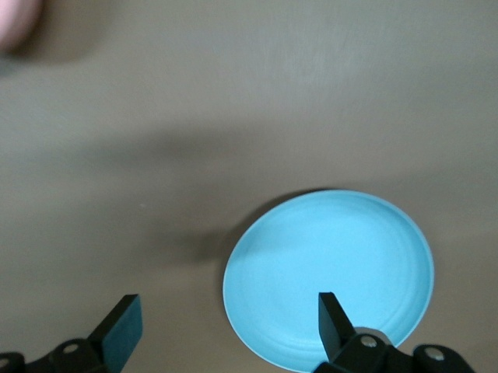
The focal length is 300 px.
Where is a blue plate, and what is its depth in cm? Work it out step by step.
Position in the image: (348, 244)
Opposite edges: (225, 308), (428, 246)
Span in pixels = √((428 − 225)² + (308 − 246)²) = 212 px
Physical span ≈ 20.2 cm
Depth = focal length × physical span ÷ span in pixels = 300 × 20.2 ÷ 212 = 28.6 cm
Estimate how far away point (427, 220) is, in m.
0.290
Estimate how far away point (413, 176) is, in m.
0.278
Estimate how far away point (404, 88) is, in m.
0.257
